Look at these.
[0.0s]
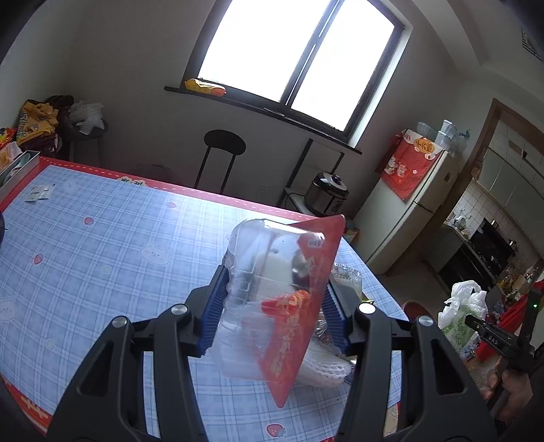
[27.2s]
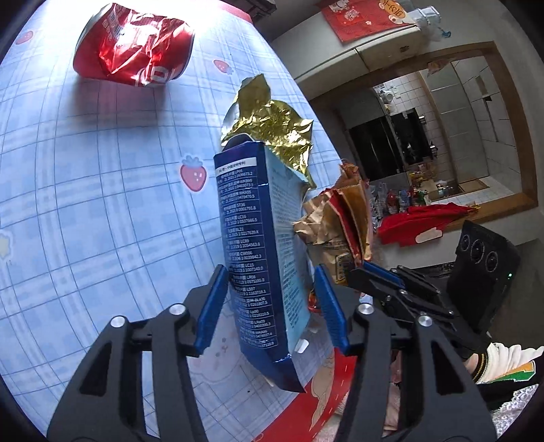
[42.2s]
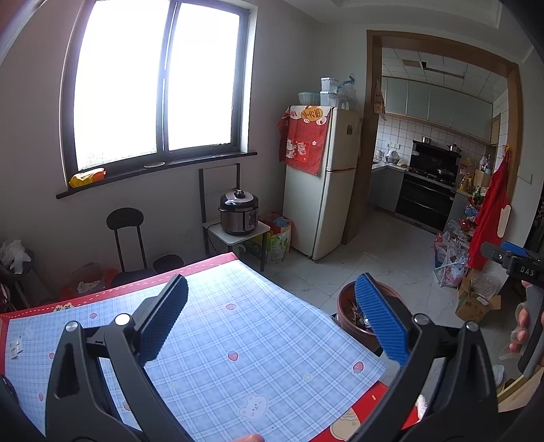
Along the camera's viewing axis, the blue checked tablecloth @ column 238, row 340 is 0.44 m out.
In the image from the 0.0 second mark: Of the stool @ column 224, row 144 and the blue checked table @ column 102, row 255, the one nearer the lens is the blue checked table.
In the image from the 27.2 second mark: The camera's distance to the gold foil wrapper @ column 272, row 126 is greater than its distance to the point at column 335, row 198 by 0.06 m.
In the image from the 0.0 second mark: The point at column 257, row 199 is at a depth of 1.66 m.
